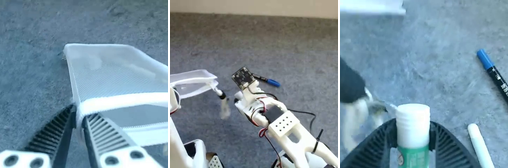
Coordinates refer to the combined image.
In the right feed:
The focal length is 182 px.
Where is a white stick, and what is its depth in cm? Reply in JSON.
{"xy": [482, 155], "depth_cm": 18.4}
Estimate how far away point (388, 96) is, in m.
0.206
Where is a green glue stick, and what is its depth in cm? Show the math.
Location: (412, 126)
Opposite edges: (397, 145), (428, 145)
Span in the image = 428 − 397 = 31 px
True span ≈ 1.9 cm
Distance = focal length × true span ÷ span in the image = 182 × 1.9 ÷ 31 = 11.2 cm
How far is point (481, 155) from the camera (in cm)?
18.5
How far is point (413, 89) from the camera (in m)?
0.209
